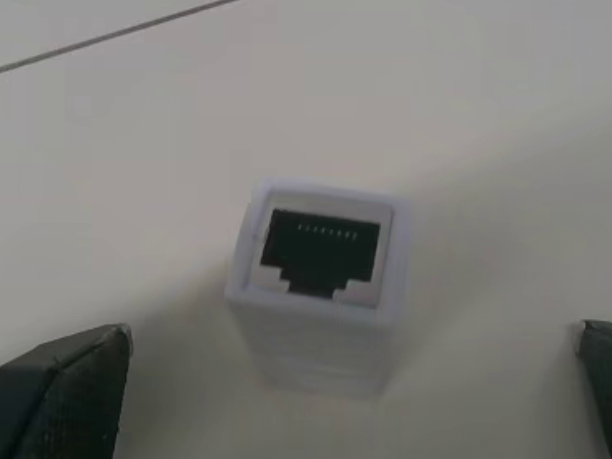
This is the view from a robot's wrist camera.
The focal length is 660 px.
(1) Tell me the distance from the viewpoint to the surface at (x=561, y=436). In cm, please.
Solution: 9.7 cm.
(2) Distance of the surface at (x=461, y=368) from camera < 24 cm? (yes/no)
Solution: Yes.
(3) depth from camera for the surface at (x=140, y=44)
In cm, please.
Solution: 14.8 cm.
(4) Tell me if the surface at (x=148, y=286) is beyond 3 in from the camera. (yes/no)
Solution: Yes.
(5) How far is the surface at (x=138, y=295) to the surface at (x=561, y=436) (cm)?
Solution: 7.2 cm.
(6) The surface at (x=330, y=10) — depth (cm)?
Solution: 15.0 cm.
